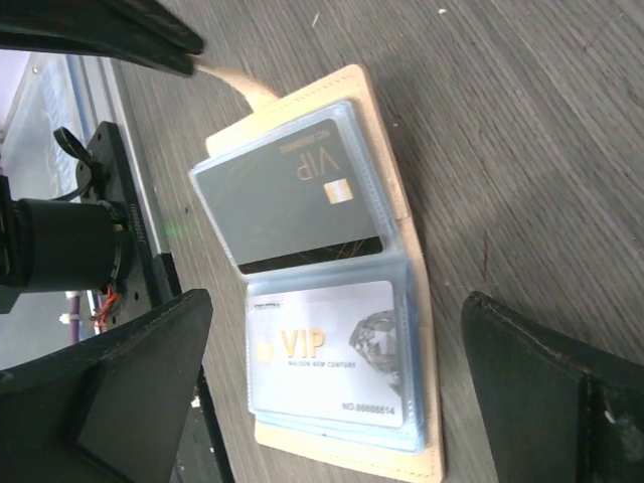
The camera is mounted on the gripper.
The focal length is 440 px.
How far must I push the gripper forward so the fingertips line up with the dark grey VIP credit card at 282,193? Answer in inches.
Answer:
~2 inches
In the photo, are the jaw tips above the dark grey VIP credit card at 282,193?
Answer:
no
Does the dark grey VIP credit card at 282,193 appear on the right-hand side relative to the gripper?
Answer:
no
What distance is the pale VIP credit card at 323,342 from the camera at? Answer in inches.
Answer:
~7 inches
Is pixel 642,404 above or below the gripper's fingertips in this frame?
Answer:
below
